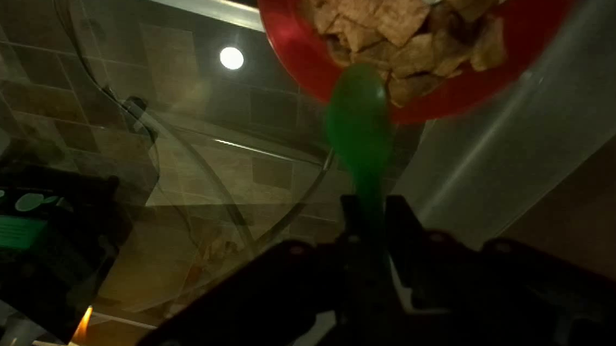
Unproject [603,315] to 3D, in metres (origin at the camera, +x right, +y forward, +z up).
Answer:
(0.070, 0.096, -0.034)

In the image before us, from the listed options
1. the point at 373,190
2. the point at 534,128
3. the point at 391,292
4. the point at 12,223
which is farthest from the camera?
the point at 12,223

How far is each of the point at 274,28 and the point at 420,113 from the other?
85mm

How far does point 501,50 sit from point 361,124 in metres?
0.076

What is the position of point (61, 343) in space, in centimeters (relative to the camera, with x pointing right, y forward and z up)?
(-24.2, 38.8, -16.8)

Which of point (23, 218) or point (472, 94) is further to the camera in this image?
point (23, 218)

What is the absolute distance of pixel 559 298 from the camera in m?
0.104

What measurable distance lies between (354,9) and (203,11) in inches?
4.25

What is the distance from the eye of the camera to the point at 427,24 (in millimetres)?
183

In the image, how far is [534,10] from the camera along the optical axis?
0.172 metres

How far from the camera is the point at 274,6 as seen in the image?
19.6 cm

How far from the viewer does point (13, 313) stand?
33.3 cm

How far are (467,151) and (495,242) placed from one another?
0.182 meters

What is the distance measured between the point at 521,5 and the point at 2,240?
16.50 inches

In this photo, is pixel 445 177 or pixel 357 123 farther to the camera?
pixel 445 177

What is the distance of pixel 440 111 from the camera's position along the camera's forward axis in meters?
0.199

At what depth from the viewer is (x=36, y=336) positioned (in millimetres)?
365

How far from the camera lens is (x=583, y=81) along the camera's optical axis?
0.788ft

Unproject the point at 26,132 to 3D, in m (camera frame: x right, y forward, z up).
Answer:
(-1.177, 1.659, 0.170)

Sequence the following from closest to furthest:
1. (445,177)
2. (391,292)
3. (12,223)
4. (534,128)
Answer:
(391,292) → (534,128) → (445,177) → (12,223)

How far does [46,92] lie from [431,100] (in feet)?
5.315

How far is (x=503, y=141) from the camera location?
10.82 inches

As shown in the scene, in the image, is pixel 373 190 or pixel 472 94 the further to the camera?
pixel 472 94
